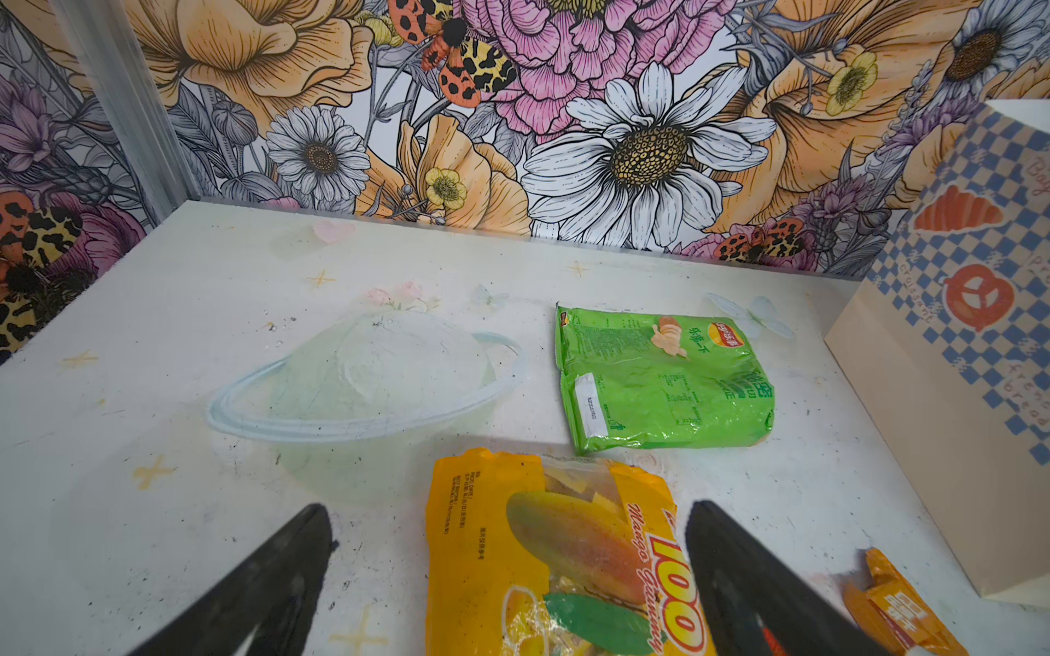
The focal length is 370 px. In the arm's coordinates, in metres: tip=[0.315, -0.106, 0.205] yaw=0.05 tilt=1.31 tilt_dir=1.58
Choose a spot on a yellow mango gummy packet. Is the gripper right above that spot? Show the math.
Yellow mango gummy packet: at (563, 575)
Where the gripper would land: (463, 642)
Offset right in the picture ≈ 0.051 m
Offset up in the picture ≈ 0.026 m
Picture right, in the arm's axes = (cos(yaw), sin(yaw)) = (cos(0.05), sin(0.05)) = (0.999, 0.050)
Picture up, in the arm's axes = (-sin(yaw), cos(yaw)) = (-0.050, 0.999)
Move = offset right × picture right + offset up × picture up = 0.051 × (0.999, 0.050) + 0.026 × (-0.050, 0.999) = (0.050, 0.029) m
Target = tip + move = (0.315, -0.106) + (0.050, 0.029) = (0.365, -0.077) m
Distance to move = √(0.050² + 0.029²) = 0.058 m
Lined up (within 0.02 m)? 0.058 ≥ 0.02, so no
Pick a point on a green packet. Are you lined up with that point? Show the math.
Green packet: at (665, 381)
Where the gripper would land: (463, 642)
Offset right in the picture ≈ 0.180 m
Offset up in the picture ≈ 0.190 m
Picture right, in the arm's axes = (cos(yaw), sin(yaw)) = (cos(0.05), sin(0.05)) = (0.999, 0.050)
Picture up, in the arm's axes = (-sin(yaw), cos(yaw)) = (-0.050, 0.999)
Move = offset right × picture right + offset up × picture up = 0.180 × (0.999, 0.050) + 0.190 × (-0.050, 0.999) = (0.170, 0.199) m
Target = tip + move = (0.315, -0.106) + (0.170, 0.199) = (0.485, 0.093) m
Distance to move = √(0.170² + 0.199²) = 0.262 m
Lined up (within 0.02 m)? 0.262 ≥ 0.02, so no
